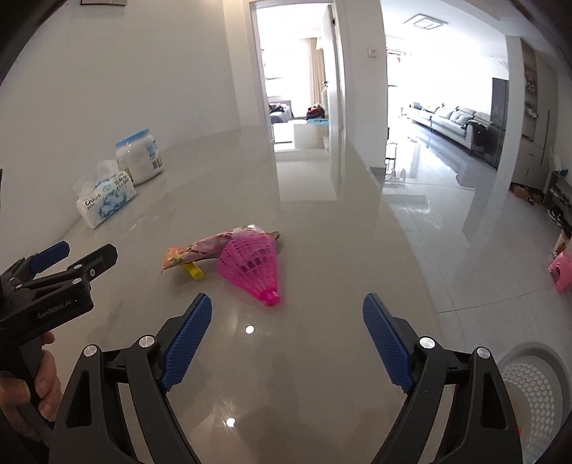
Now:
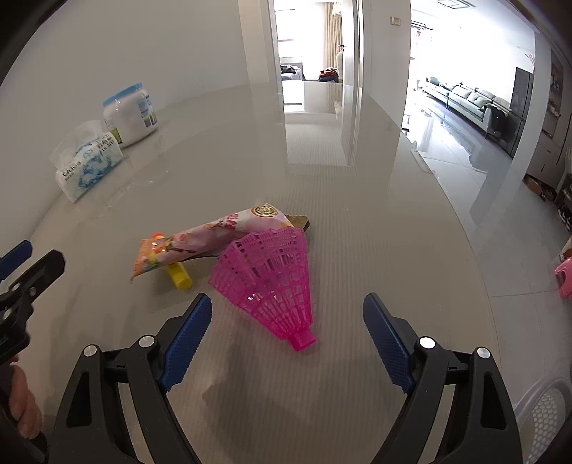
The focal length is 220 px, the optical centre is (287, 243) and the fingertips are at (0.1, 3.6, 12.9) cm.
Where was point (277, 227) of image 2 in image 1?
[257, 235]
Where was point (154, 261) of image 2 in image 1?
[179, 258]
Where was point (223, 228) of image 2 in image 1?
[223, 238]
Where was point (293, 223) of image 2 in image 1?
[268, 235]
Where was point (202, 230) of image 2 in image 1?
[211, 239]
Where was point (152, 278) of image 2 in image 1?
[175, 272]
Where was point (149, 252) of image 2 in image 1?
[174, 254]
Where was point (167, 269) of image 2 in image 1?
[186, 266]
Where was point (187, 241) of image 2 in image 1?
[201, 246]
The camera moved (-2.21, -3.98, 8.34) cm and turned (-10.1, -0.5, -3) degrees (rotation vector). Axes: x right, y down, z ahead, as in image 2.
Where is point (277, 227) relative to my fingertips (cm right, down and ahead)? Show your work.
Match in image 1: (257, 235)
Lens distortion: small
Corrected for the turn = (257, 235) rotated by (10.1, 0.5, 3) degrees = (260, 194)
Parallax in y = 194 - 227 = -33 px
Pixels from centre = 194 - 243 = -49 px
Depth = (focal length * move down - pixels from centre * move ahead) / parallax = (220 * (-3.98) - (-49) * 8.34) / (-33) = (-875.6 - (-408.66)) / (-33) = -466.94 / (-33) = 14.1 cm
Right of the camera = (x - centre x) * depth / focal length = (277 - 287) * 14.1 / 220 = -0.6 cm
Down from the camera = (y - centre y) * depth / focal length = (227 - 243) * 14.1 / 220 = -1.0 cm
From the fingertips = (right, down, depth) - fingertips = (-0.6, -1.0, 14.1) - (0.1, 3.6, 12.9) = (-0.7, -4.6, 1.2) cm
Between the fingers? no
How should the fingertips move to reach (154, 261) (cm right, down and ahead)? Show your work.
Match in image 1: (179, 258)
Lens distortion: significant, but it mostly cancels in the depth
Corrected for the turn = (179, 258) rotated by (10.1, 0.5, 3) degrees = (181, 213)
Parallax in y = 213 - 261 = -48 px
Pixels from centre = 213 - 243 = -30 px
Depth = (focal length * move down - pixels from centre * move ahead) / parallax = (220 * (-3.98) - (-30) * 8.34) / (-48) = (-875.6 - (-250.2)) / (-48) = -625.4 / (-48) = 13.0 cm
Right of the camera ≈ -9.0 cm
Down from the camera ≈ 1.2 cm
From the fingertips = (right, down, depth) - fingertips = (-9.0, 1.2, 13.0) - (0.1, 3.6, 12.9) = (-9.1, -2.4, 0.1) cm
Between the fingers? no
